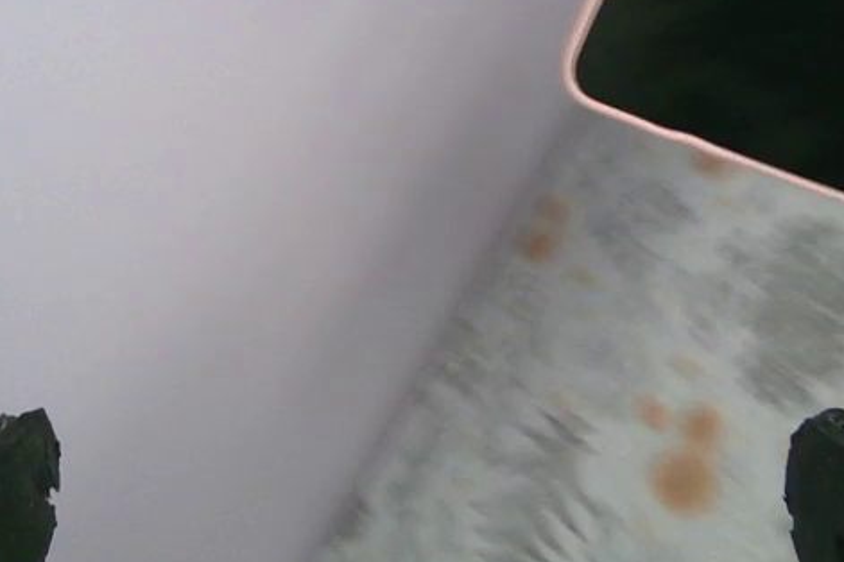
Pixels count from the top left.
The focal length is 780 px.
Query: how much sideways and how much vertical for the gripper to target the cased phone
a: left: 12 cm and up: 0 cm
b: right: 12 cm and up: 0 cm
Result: b
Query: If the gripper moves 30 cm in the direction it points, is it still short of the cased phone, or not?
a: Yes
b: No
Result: b
